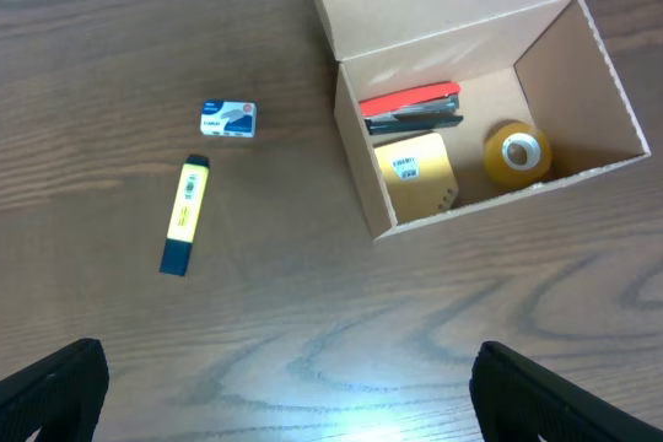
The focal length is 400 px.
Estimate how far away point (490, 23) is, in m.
0.308
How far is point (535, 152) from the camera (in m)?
0.363
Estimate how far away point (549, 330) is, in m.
0.360
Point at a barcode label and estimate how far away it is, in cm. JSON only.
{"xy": [403, 165], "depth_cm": 37.4}
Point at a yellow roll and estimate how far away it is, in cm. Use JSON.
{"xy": [518, 152], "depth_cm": 36.7}
